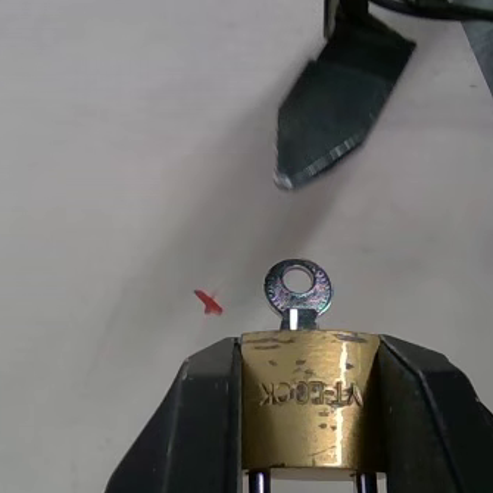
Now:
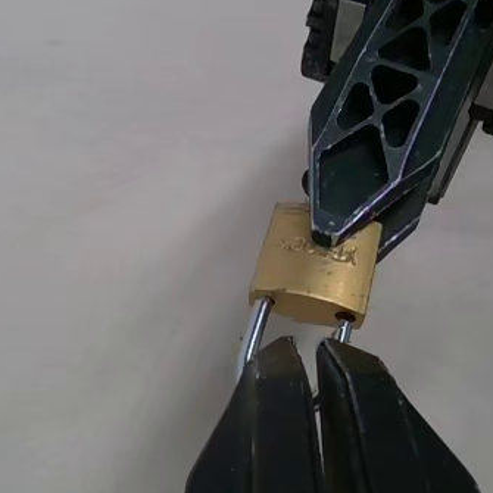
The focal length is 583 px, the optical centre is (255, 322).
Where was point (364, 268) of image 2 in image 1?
moved
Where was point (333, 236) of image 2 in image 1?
moved
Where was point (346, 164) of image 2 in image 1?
moved
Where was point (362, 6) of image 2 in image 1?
out of view
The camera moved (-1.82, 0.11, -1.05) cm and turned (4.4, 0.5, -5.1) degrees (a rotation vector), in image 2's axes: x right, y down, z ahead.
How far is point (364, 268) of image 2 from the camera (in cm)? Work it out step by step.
In image 1: it moved, so can't triangulate
Estimated depth ≈ 10.8 cm
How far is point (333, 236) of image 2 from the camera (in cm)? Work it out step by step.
In image 1: it moved, so can't triangulate
Estimated depth ≈ 10.5 cm
